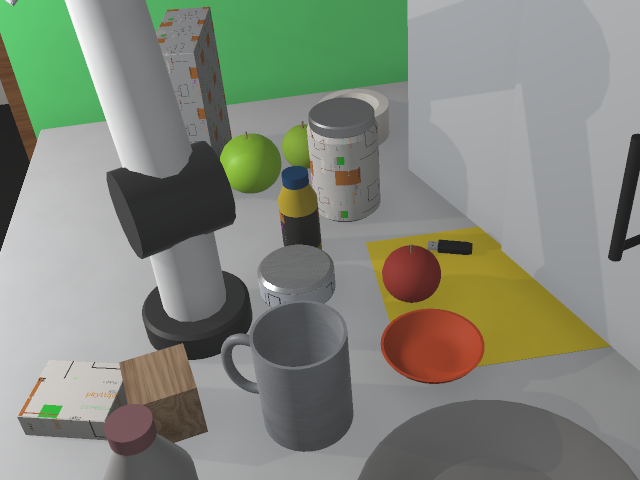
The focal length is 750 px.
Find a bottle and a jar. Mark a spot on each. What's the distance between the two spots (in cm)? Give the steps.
Bottle: pixel (299, 209), depth: about 84.5 cm
Jar: pixel (344, 158), depth: about 88.7 cm
Offset in the image plane: about 8.0 cm
Depth offset = 88.7 - 84.5 = 4.2 cm
Straight-line distance = sqrt(offset in the image plane^2 + depth offset^2) = sqrt(8.0^2 + 4.2^2) = 9.0 cm
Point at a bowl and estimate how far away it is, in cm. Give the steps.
Pixel: (432, 345)
Edges: (381, 346), (484, 346)
Apparent span = 484 - 381 = 103 px
Actual span: about 9.9 cm
Distance from the camera = focal length * actual span / apparent span = 750 * 9.9 / 103 = 72.1 cm
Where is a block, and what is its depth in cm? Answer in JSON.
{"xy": [166, 392], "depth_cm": 66.3}
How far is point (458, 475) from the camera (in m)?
0.638
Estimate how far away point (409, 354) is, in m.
0.754
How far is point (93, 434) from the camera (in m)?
0.698
